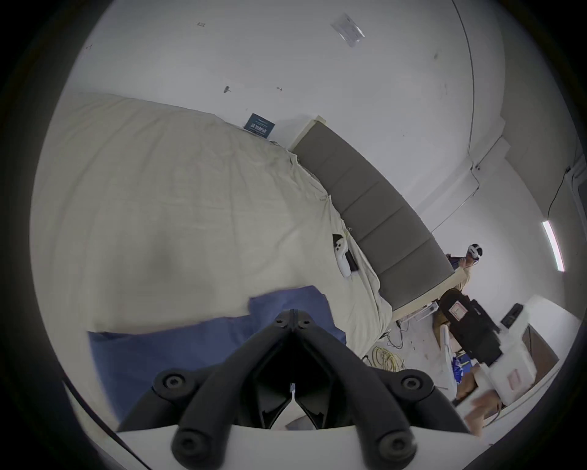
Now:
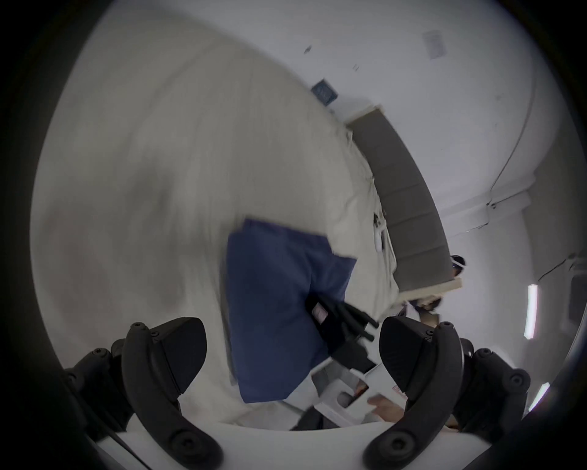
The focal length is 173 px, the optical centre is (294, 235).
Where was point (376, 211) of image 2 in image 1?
[337, 231]
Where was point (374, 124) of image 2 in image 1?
[317, 138]
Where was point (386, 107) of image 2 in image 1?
[325, 117]
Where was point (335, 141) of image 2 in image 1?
[266, 175]
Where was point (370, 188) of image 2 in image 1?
[325, 208]
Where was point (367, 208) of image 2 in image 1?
[319, 233]
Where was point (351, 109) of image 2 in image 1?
[293, 133]
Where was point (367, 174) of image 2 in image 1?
[320, 194]
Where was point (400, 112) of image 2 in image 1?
[344, 115]
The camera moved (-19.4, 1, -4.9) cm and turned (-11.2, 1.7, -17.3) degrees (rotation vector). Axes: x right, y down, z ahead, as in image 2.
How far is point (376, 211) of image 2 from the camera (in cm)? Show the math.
Match in image 1: (337, 231)
Lens distortion: too large to triangulate
Estimated depth: about 73.6 cm
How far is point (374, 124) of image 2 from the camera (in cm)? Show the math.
Match in image 1: (317, 138)
Lens distortion: too large to triangulate
Estimated depth: about 86.7 cm
